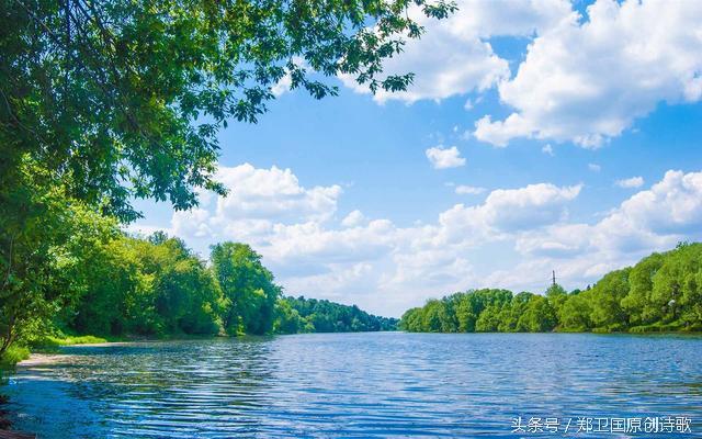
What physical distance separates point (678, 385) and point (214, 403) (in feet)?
66.4

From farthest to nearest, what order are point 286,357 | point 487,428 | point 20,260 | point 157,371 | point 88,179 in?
point 286,357, point 157,371, point 20,260, point 487,428, point 88,179

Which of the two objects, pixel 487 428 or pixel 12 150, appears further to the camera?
pixel 487 428

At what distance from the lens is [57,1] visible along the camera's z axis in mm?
12305

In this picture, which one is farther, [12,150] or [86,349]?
[86,349]

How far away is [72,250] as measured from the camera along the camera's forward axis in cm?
3319

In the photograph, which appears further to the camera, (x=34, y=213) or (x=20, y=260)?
(x=20, y=260)

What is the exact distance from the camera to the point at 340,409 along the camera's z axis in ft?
68.7

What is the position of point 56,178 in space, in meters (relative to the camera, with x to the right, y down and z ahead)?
(-7.20, -1.01, 14.86)

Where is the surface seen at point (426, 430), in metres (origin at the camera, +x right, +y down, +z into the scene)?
(2.12, 5.95, 17.14)

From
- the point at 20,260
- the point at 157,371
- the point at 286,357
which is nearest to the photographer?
the point at 20,260

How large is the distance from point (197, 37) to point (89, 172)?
4089mm

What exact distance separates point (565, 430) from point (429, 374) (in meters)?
18.2

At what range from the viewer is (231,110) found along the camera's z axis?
1484 cm

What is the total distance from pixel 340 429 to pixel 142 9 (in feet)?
39.6

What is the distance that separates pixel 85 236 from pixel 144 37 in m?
26.4

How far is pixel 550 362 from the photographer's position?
43.3 metres

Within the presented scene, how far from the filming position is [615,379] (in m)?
30.7

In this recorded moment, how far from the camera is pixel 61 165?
1437cm

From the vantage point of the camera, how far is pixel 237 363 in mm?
43031

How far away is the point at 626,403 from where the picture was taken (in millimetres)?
22062

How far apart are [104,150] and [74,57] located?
214 centimetres

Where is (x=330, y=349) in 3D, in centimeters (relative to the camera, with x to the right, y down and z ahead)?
(-240, 1535, 7181)
